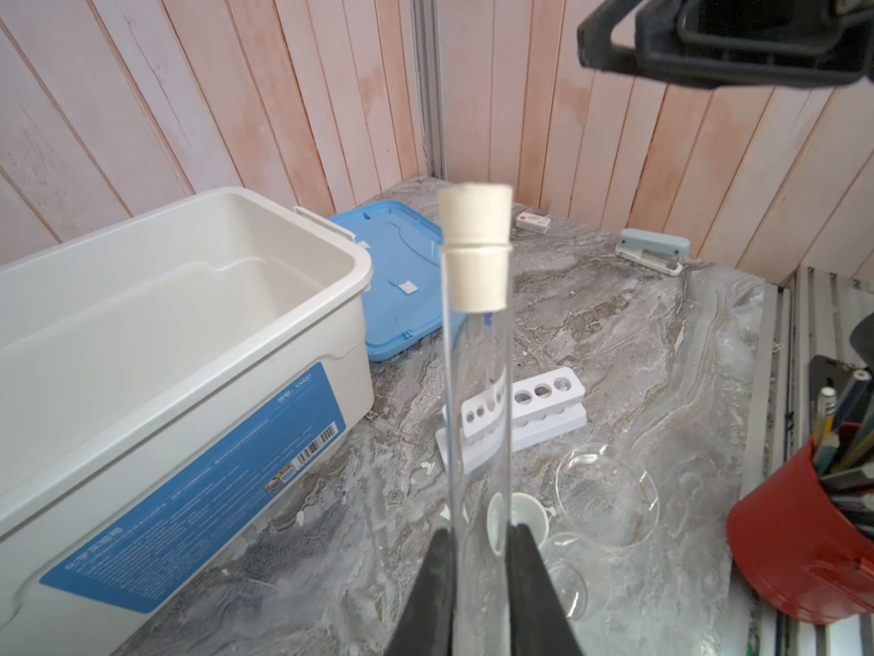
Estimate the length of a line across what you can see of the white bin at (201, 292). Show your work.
Real span ~ 31.3 cm
Edges: (169, 205), (169, 597)
Span in pixels = 597 - 205 = 392 px
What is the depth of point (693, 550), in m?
0.31
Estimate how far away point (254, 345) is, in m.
0.23
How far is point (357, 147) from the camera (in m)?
0.69
